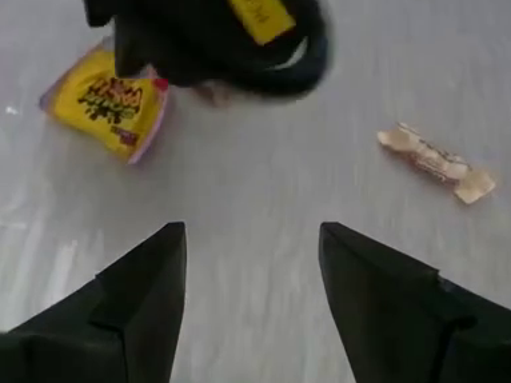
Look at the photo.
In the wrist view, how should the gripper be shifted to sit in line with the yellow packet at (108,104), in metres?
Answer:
The planar move that aligns the end effector with the yellow packet at (108,104) is 0.077 metres left and 0.004 metres up.
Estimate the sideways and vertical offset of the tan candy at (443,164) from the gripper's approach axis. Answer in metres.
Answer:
To center the tan candy at (443,164) on the tool axis, the gripper moves 0.147 metres right and 0.040 metres down.
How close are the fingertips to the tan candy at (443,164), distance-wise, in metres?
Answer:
The tan candy at (443,164) sits 0.240 metres from the gripper's fingertips.
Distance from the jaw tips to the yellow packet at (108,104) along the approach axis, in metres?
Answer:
In the gripper's forward direction, the gap from the tips to the yellow packet at (108,104) measures 0.172 metres.
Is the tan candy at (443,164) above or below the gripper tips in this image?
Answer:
The tan candy at (443,164) appears above the gripper tips in the image.
